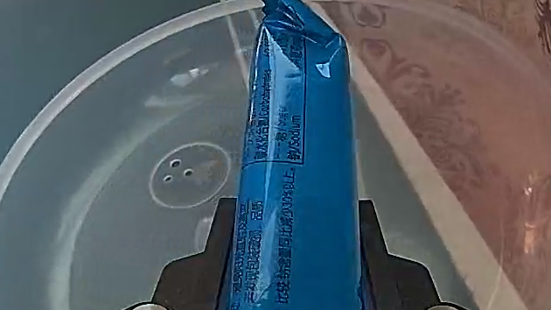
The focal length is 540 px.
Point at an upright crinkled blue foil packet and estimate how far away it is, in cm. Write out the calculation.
Position in the image: (297, 208)
Edge pixels: (237, 202), (359, 200)
Size in the image = √((359 − 237)² + (202 − 200)²) = 122 px
Actual size ≈ 2.2 cm
Distance = focal length × actual size / size in the image = 540 × 2.2 / 122 = 9.7 cm
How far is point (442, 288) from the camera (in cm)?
16.4
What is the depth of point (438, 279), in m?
0.167
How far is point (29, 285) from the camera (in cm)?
17.9
